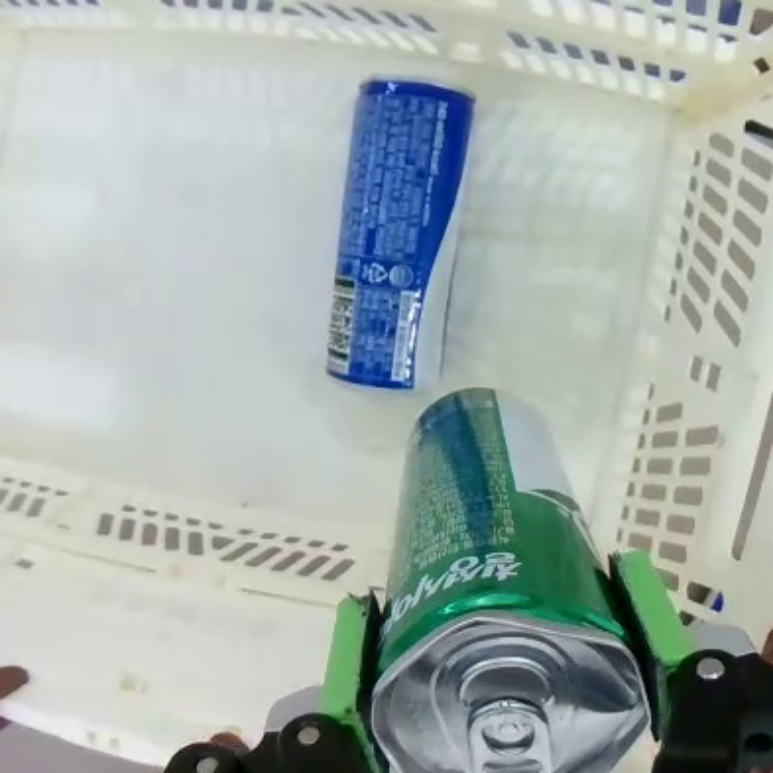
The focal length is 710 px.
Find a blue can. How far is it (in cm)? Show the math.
Location: (400, 229)
Edge pixels: (375, 385), (418, 81)
Size in the image = sqrt((418 - 375)^2 + (385 - 81)^2) = 307 px
True size ≈ 12.8 cm
Depth = focal length * true size / size in the image = 710 * 12.8 / 307 = 29.6 cm
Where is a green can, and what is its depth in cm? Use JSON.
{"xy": [502, 587], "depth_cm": 11.0}
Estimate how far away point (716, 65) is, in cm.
24.0
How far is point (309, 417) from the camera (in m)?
0.347
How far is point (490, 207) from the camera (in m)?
0.330
